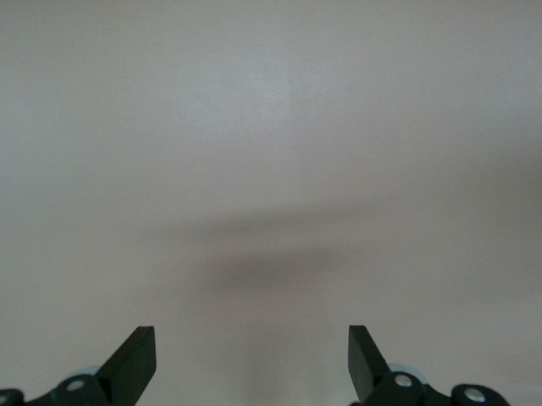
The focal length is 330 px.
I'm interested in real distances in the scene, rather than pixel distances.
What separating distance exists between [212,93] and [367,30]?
26.2cm

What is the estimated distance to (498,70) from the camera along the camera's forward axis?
0.523m

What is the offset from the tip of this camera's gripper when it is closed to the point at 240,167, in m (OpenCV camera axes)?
(-0.045, -0.128, 0.378)

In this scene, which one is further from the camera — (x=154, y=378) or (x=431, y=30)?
(x=154, y=378)

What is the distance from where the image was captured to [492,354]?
2.038 feet

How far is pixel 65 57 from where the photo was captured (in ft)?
1.652

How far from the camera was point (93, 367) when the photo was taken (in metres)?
0.605

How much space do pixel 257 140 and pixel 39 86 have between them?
0.351 m

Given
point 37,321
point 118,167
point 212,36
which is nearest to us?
point 212,36

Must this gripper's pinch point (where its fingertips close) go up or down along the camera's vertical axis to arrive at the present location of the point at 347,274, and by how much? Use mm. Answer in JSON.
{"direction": "down", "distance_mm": 58}

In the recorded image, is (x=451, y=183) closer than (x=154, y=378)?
Yes

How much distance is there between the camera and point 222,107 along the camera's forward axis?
20.63 inches

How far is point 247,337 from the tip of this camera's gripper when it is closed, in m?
0.476

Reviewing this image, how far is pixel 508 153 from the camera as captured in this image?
549 mm

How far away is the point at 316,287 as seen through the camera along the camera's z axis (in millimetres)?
587

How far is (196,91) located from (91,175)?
223 millimetres

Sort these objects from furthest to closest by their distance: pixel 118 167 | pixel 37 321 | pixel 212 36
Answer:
1. pixel 37 321
2. pixel 118 167
3. pixel 212 36

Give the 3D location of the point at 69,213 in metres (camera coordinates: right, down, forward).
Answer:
(-0.346, 0.012, 0.551)

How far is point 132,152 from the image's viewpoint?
534 mm

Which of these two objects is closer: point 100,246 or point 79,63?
point 79,63

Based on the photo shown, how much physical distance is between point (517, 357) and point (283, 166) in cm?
57.8

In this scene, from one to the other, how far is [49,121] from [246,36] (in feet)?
1.123

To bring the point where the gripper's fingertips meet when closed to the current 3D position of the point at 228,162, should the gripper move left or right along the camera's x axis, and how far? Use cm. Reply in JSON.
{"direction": "left", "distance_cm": 6.4}

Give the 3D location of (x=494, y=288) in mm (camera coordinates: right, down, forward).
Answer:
(403, 149, 595)

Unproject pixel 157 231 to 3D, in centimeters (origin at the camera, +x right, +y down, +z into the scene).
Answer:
(-19.9, 4.2, 56.1)

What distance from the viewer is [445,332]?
61.0cm

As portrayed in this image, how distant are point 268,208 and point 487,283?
0.424 metres
